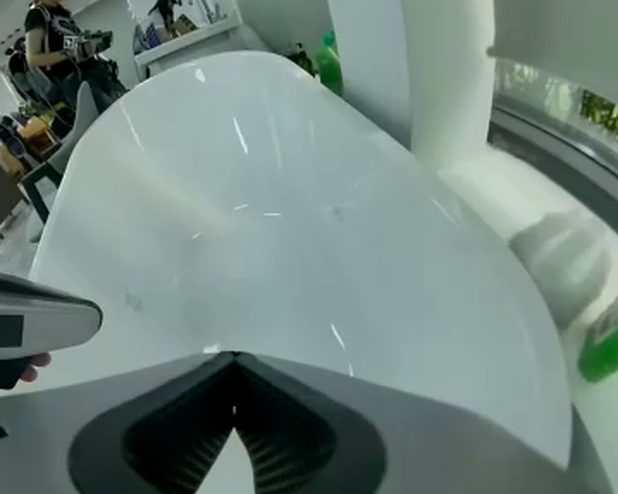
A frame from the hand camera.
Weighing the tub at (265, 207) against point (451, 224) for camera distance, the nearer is point (451, 224).
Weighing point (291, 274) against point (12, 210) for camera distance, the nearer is point (291, 274).
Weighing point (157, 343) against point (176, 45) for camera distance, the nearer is point (157, 343).
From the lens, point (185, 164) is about 823 mm away.
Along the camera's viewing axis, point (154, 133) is 733 mm out.
